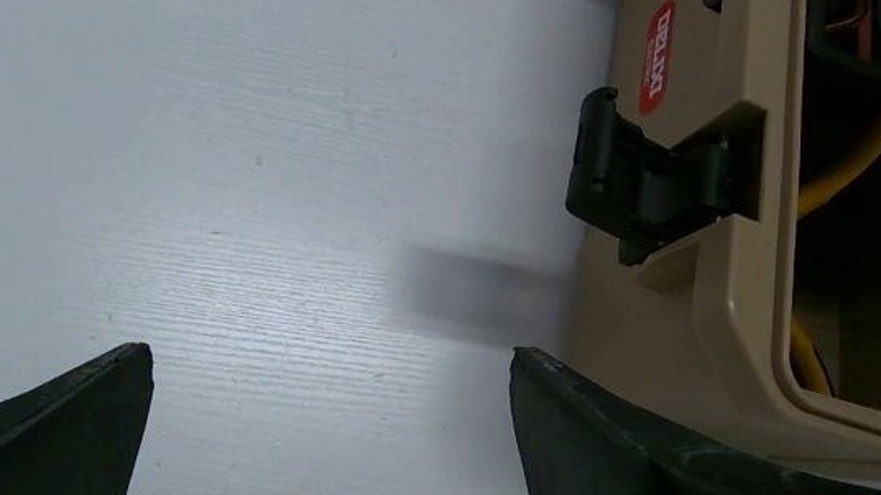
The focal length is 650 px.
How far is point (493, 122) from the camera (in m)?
0.428
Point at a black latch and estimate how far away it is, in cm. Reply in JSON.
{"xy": [643, 191], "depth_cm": 26.6}
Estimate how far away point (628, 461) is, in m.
0.084
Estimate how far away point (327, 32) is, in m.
0.417
